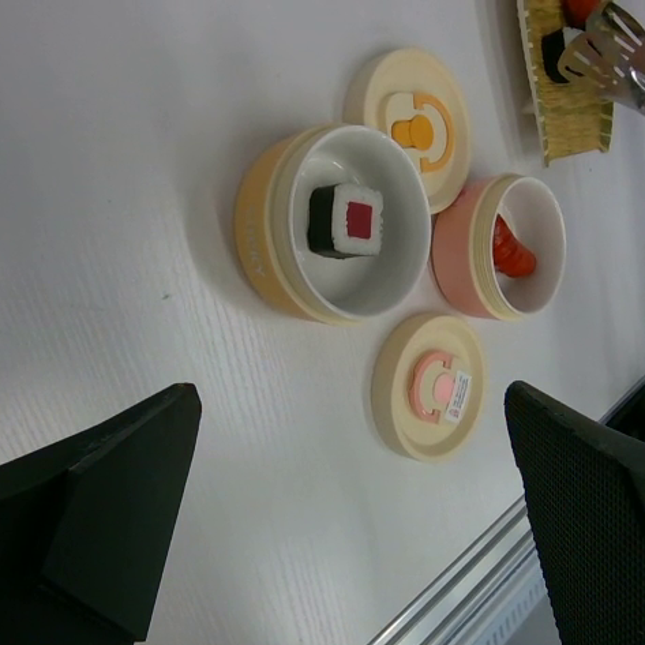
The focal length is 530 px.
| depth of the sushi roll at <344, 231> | 31 centimetres |
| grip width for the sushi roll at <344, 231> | 4 centimetres |
